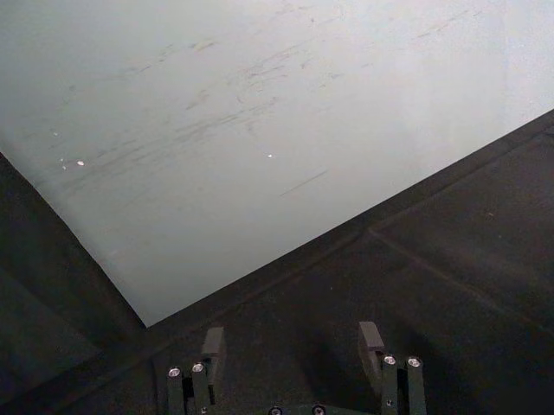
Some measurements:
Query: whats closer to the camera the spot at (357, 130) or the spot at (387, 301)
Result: The spot at (387, 301).
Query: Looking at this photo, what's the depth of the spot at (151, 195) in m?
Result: 0.643 metres.
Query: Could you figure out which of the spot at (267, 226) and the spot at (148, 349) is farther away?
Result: The spot at (267, 226).
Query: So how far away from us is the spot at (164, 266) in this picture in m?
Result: 0.692 metres.
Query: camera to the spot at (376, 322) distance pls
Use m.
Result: 0.290 metres.
